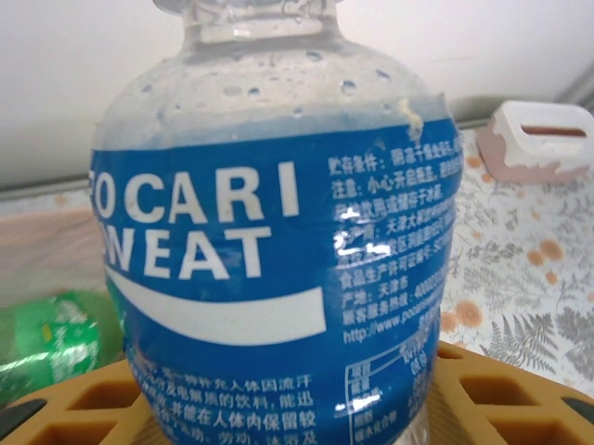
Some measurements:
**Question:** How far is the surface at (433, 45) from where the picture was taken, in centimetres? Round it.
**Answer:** Around 58 centimetres.

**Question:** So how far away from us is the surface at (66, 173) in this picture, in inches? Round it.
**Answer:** Around 23 inches.

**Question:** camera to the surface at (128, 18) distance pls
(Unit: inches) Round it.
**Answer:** Around 16 inches.

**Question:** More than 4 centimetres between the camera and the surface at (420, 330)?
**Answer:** Yep.

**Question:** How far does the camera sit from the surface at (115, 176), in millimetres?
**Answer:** Around 56 millimetres.

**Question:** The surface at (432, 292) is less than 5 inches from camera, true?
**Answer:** Yep.

